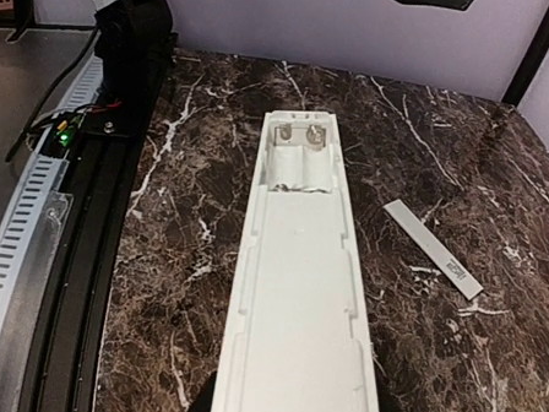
Prompt: Could you estimate how far the spot at pixel (223, 307) is from the camera (millimetres)?
Response: 363 millimetres.

Prompt: From this vantage point, how far off is the spot at pixel (496, 384) (millimetres)?
Response: 346 millimetres.

Prompt: Where along the depth axis is the spot at pixel (48, 0), counting from the camera (millimetres)?
Response: 617 millimetres.

Prompt: Which of the spot at pixel (331, 205) and the spot at pixel (134, 108) is at the front, depth-wise?
Response: The spot at pixel (331, 205).

Prompt: What's farther from the viewpoint: the spot at pixel (332, 272) or the spot at pixel (392, 68)?
Response: The spot at pixel (392, 68).

